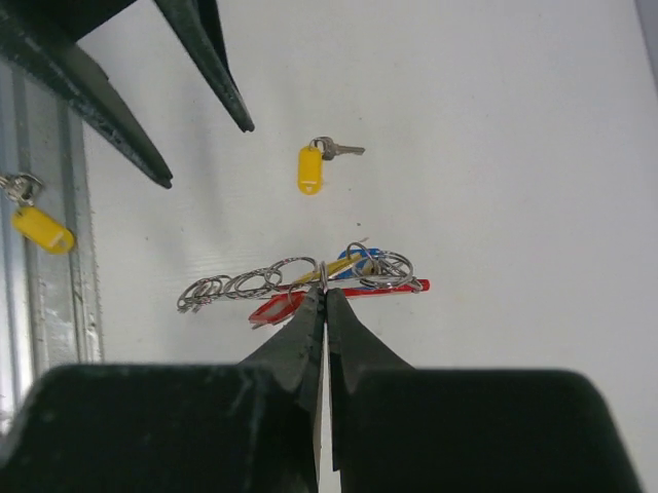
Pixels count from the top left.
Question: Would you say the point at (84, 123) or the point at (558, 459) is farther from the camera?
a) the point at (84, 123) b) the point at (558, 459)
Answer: a

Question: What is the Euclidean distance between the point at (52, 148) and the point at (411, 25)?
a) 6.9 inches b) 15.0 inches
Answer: b

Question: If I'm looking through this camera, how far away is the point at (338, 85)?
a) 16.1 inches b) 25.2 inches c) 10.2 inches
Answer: a

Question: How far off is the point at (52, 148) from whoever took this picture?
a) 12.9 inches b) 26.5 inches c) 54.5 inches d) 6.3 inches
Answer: a

